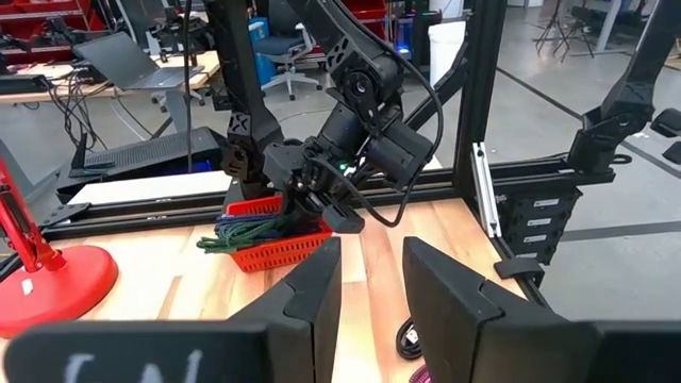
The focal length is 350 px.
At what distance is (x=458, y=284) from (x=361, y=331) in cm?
36.5

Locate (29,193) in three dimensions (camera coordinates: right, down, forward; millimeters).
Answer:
(-2177, -12, 2362)

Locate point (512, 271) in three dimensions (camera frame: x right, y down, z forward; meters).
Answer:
(0.225, 0.103, 0.457)

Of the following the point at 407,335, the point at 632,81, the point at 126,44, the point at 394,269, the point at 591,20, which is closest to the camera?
the point at 407,335

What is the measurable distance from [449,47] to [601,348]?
3.810 metres

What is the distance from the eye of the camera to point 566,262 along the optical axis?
150.3cm

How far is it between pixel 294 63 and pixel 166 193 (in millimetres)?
3468

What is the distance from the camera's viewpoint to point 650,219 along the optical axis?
1713 millimetres

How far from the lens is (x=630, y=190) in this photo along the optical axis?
193.5cm

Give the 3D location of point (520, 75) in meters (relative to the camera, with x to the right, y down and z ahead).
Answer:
(2.000, -1.352, 3.856)

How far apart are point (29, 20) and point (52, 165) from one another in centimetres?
194.8

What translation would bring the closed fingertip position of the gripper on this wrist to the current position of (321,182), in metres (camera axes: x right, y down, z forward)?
(-0.037, -0.034, 0.319)

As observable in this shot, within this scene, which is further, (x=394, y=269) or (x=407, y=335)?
(x=394, y=269)

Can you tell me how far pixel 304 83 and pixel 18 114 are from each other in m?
2.919

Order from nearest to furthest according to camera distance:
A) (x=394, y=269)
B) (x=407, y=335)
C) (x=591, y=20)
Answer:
1. (x=407, y=335)
2. (x=394, y=269)
3. (x=591, y=20)

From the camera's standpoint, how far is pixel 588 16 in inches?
171.30

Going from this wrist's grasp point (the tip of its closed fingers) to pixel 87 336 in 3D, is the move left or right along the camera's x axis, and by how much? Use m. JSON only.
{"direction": "left", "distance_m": 0.036}

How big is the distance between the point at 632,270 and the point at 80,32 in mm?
3026

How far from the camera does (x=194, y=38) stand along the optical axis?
206.1 centimetres

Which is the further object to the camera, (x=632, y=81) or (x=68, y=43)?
(x=68, y=43)

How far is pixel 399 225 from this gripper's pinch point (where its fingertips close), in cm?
46.6

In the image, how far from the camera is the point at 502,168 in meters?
0.636

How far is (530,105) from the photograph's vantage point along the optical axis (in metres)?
3.190

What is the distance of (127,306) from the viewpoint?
459 mm

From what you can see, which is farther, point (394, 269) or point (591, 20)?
point (591, 20)

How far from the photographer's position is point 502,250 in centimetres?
50.1

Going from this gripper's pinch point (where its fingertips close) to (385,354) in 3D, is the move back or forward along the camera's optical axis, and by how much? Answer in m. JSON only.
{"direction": "forward", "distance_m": 0.273}
